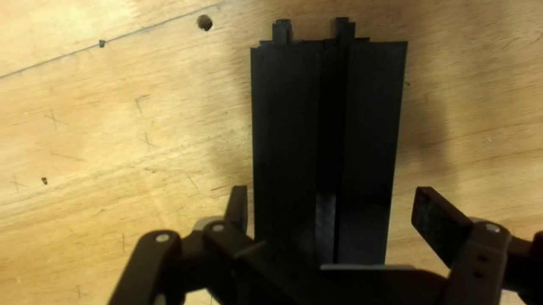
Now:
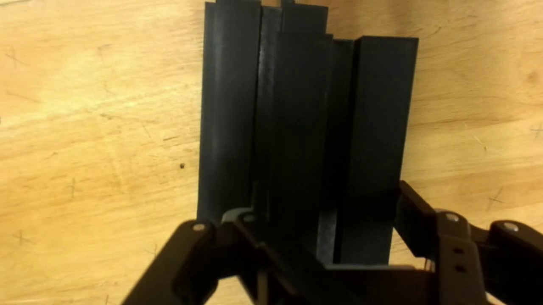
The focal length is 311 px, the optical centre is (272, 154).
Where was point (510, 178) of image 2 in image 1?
out of view
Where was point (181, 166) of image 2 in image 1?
hidden
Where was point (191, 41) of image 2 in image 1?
[233, 82]
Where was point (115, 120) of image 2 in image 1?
[159, 174]
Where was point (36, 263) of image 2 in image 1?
out of view
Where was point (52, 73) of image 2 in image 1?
[92, 129]
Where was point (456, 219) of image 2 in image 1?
on the gripper
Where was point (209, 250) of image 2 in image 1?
on the gripper
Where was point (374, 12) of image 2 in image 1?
[453, 25]
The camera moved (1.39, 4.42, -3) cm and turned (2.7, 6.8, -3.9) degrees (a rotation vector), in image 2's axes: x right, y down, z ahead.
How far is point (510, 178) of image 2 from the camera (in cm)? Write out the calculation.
In image 1: out of view, so can't triangulate
Depth by eye ≈ 26.1 cm
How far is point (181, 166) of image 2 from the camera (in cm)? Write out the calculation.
In image 1: hidden, so can't triangulate
Depth by eye ≈ 25.2 cm
